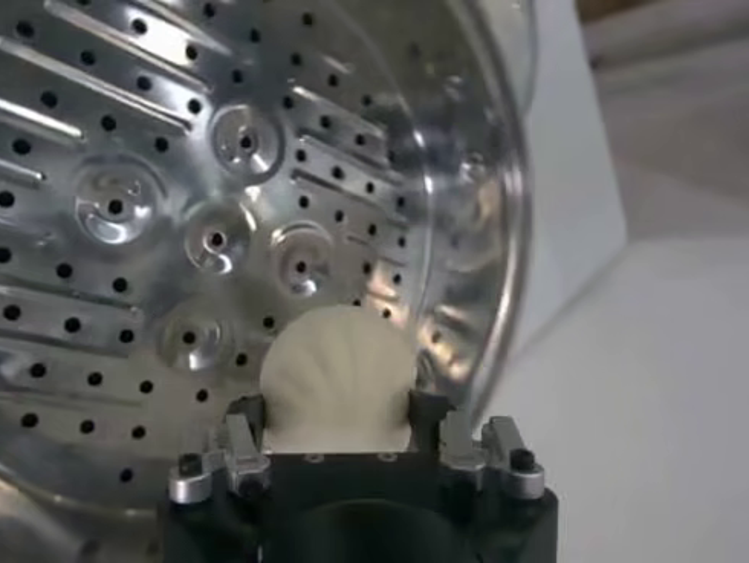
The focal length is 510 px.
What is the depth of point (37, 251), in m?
0.217
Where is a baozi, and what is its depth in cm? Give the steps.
Position in the image: (335, 378)
Edge pixels: (260, 378), (415, 378)
Apparent size = 415 − 260 = 155 px
Actual size ≈ 7.1 cm
Distance = focal length × actual size / apparent size = 510 × 7.1 / 155 = 23.4 cm
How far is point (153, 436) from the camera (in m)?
0.250
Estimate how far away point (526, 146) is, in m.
0.260
